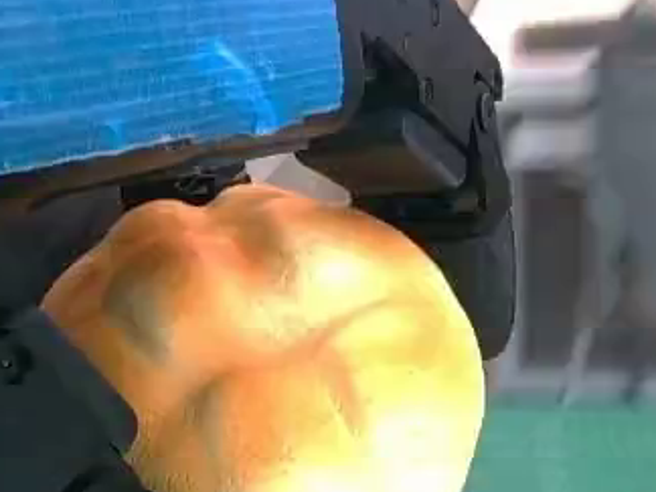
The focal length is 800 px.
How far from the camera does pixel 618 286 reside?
108.3cm

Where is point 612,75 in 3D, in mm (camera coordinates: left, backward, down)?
(-340, -953, -203)

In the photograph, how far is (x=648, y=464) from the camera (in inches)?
15.86

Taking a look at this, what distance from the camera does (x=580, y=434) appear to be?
16.97 inches

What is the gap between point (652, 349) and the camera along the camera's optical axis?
3.579 ft

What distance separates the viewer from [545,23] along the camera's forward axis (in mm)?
1295

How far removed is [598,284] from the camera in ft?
3.636

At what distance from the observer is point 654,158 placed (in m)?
0.961

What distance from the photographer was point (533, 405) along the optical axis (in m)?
0.460

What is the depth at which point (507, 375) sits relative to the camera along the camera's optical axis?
1621mm

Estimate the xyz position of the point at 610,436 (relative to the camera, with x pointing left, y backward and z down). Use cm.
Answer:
(-15.3, -42.7, 10.3)
